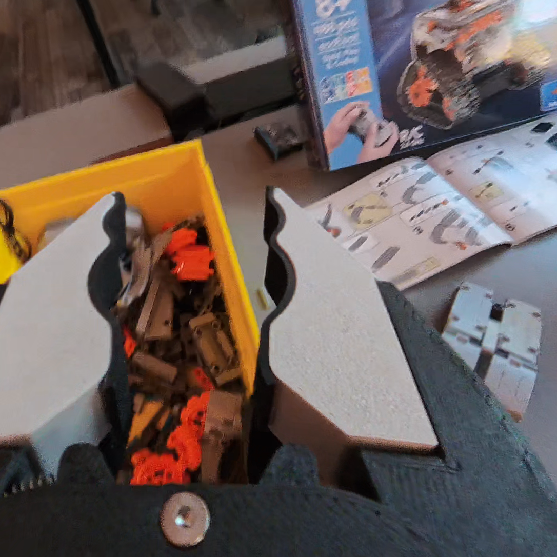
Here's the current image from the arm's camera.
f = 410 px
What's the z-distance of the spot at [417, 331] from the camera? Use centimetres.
8.9
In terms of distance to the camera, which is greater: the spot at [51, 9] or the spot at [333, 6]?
spot at [51, 9]
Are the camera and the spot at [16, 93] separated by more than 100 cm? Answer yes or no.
Yes
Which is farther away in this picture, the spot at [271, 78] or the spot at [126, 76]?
spot at [126, 76]
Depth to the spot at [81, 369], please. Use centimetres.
7.0
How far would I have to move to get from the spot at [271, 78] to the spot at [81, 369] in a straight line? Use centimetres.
59.4
